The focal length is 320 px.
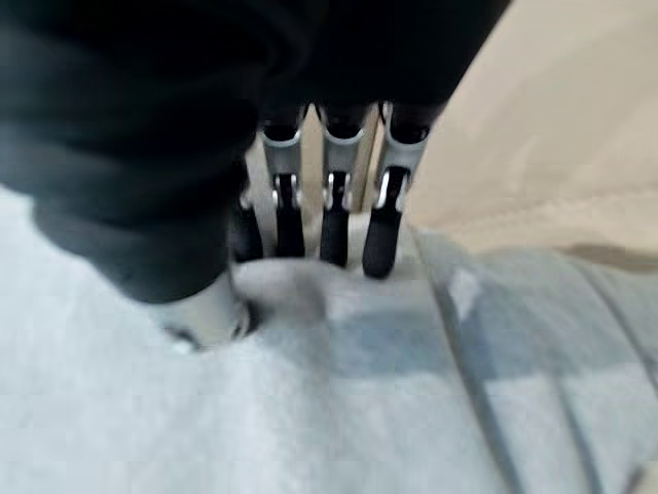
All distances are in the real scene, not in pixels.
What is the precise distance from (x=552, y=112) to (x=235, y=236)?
0.740 feet

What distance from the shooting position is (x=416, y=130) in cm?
9.9

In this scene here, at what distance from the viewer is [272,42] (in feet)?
0.159

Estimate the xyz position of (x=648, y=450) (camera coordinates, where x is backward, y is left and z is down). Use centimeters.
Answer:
(-9.5, -10.1, 5.7)

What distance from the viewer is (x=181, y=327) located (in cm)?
7.8

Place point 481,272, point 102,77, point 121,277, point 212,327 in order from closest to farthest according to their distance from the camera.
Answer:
1. point 102,77
2. point 121,277
3. point 212,327
4. point 481,272

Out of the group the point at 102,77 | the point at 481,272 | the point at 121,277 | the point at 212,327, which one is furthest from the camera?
the point at 481,272

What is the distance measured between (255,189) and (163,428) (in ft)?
0.316

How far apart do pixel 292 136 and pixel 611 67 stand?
7.69 inches

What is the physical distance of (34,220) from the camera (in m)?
0.053

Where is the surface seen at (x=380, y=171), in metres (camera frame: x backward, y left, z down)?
(-0.120, -0.025, -0.034)

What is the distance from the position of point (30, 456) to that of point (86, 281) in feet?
0.183

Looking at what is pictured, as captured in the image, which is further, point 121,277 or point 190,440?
point 190,440

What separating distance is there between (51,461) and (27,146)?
9.4cm

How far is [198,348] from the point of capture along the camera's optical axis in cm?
8.7

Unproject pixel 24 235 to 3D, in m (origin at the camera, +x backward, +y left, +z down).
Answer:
(-0.128, 0.114, -0.011)

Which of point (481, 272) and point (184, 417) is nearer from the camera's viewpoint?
point (184, 417)

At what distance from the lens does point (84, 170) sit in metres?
0.044

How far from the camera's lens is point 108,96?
3.8cm

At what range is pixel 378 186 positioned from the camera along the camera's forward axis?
0.120 meters

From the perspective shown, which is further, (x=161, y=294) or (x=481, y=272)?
(x=481, y=272)

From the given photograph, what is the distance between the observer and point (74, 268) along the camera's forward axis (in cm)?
12.2
